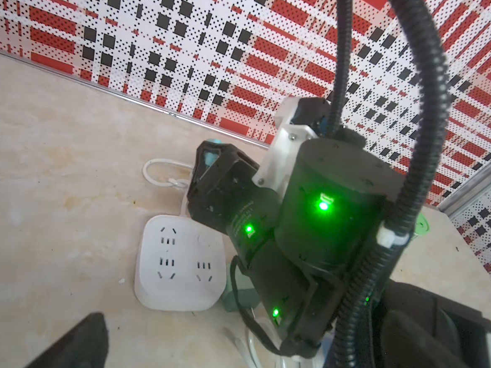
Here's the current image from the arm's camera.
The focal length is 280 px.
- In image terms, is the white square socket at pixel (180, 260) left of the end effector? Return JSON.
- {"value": true}
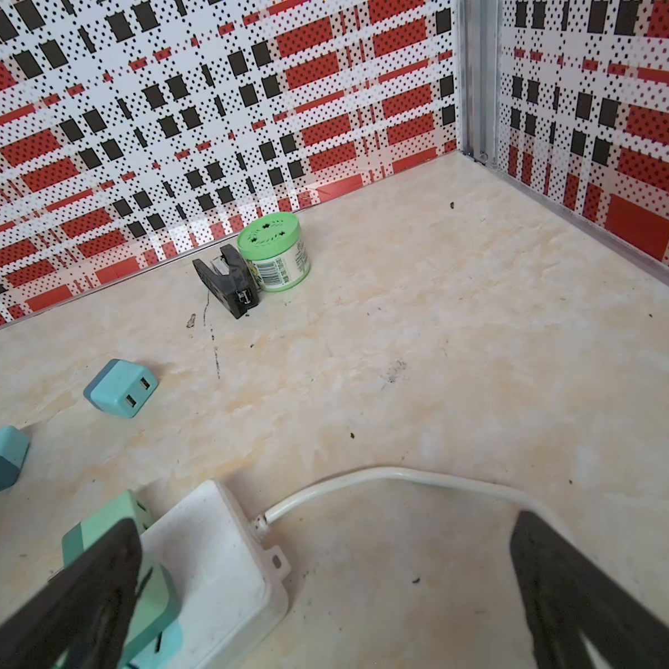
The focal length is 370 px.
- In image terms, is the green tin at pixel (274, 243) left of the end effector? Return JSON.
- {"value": true}
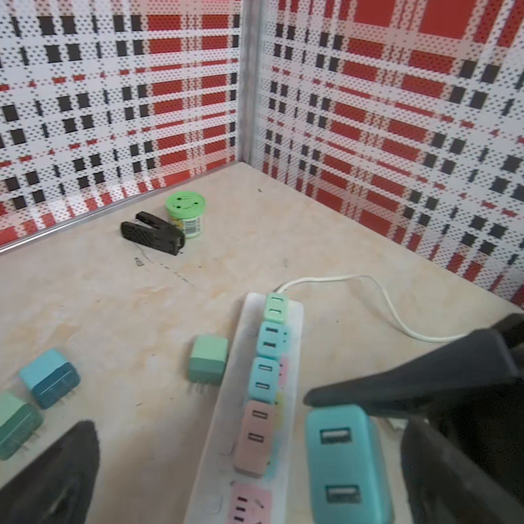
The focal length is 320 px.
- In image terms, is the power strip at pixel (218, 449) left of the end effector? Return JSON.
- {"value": true}
